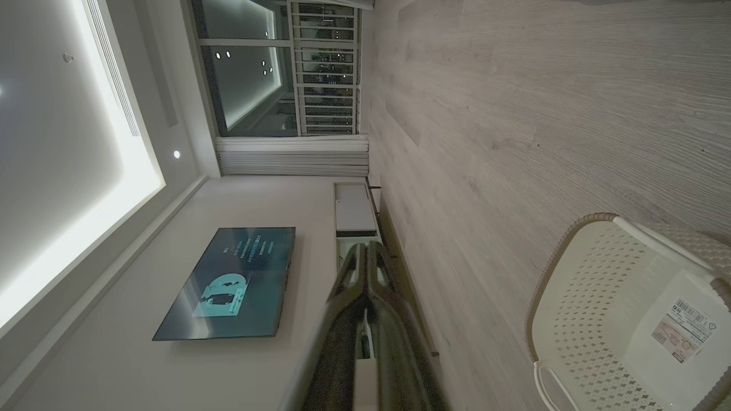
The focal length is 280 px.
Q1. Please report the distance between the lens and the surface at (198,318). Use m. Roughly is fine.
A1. Close to 1.8 meters.

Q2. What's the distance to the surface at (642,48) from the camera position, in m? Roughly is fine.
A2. The surface at (642,48) sits about 0.4 meters away.

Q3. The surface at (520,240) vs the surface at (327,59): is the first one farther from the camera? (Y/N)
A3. N.

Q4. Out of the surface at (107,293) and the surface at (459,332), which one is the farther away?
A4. It's the surface at (107,293).

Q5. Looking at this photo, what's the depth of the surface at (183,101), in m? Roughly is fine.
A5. 3.9 meters, roughly.

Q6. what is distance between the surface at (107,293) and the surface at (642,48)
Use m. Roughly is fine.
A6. 3.1 meters or so.

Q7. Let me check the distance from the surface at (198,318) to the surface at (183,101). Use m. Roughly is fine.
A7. Around 3.3 meters, point to point.

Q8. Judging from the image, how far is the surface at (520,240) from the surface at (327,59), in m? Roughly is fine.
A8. About 4.0 meters, straight-line.

